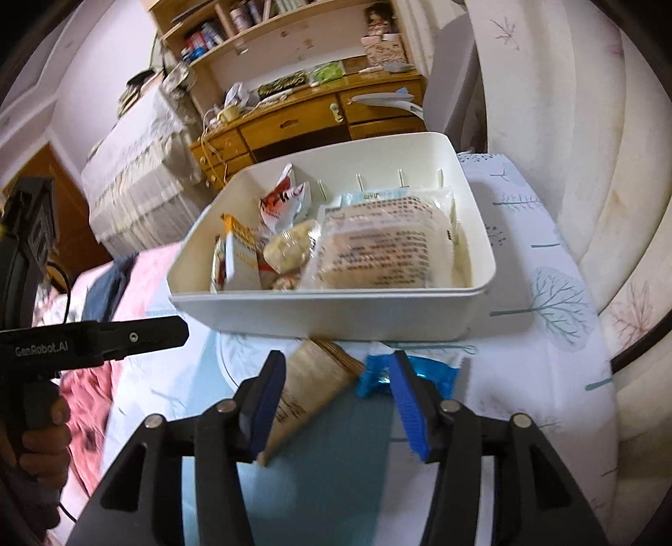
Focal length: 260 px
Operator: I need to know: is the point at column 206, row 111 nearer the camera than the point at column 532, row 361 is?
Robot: No.
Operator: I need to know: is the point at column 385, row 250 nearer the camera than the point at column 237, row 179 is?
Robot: Yes.
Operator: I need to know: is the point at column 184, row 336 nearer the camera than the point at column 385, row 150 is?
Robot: Yes.
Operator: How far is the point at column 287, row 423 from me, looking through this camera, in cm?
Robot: In camera coordinates, the point at column 287, row 423 has a depth of 19.6 centimetres.
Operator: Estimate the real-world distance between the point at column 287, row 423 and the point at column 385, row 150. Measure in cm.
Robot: Taking depth into account, the point at column 287, row 423 and the point at column 385, row 150 are 33.7 centimetres apart.
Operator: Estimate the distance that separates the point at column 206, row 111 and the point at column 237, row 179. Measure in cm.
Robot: From the point at column 206, row 111 to the point at column 237, row 179 it is 133.1 centimetres.
